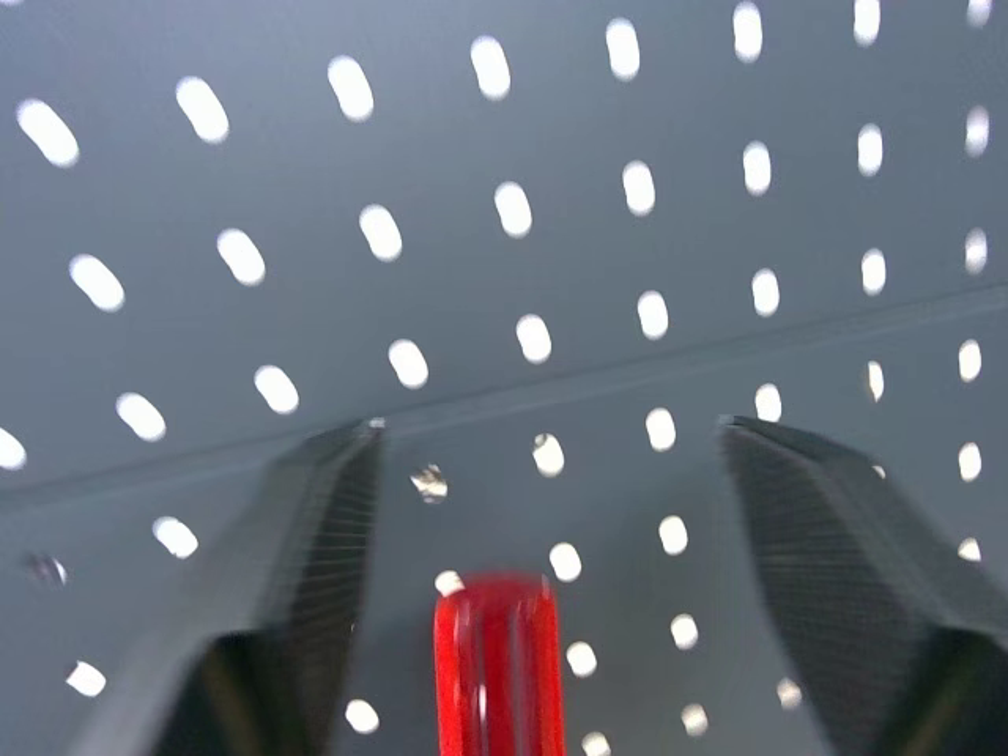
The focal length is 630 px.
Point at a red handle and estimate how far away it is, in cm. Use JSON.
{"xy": [496, 660], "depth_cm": 10.0}
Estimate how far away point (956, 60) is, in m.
0.123
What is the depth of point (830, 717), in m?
0.073
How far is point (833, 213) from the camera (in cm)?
12.4
